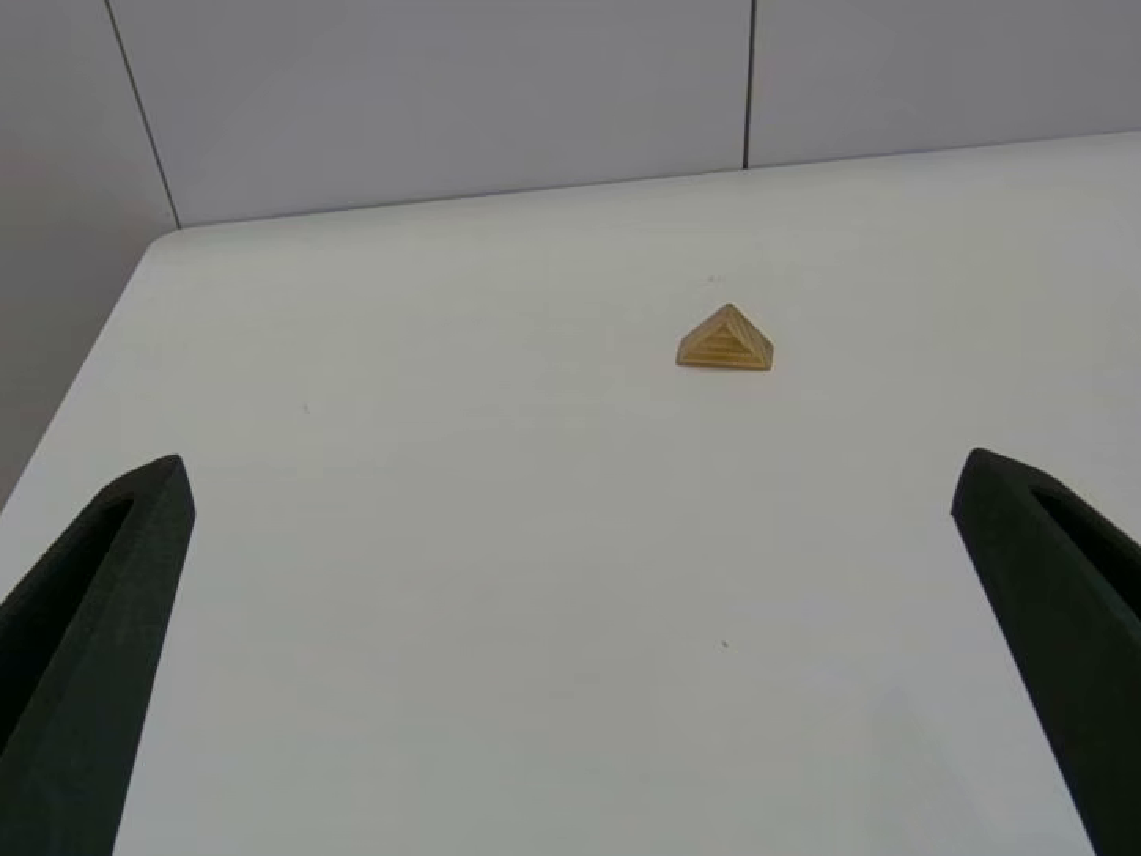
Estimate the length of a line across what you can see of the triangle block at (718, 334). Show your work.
True size ≈ 4.0 cm
Endpoints: (688, 333), (766, 338)
Size in pixels = √((766 - 688)² + (338 - 333)²) = 78 px
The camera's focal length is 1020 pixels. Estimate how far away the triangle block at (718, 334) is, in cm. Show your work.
Depth = focal length × true size / size in pixels = 1020 × 4.0 / 78 = 52.3 cm
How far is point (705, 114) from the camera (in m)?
0.681
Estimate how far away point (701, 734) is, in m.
0.350
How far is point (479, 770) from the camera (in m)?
0.348
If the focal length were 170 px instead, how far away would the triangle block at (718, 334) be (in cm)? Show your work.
Depth = focal length × true size / size in pixels = 170 × 4.0 / 78 = 8.7 cm
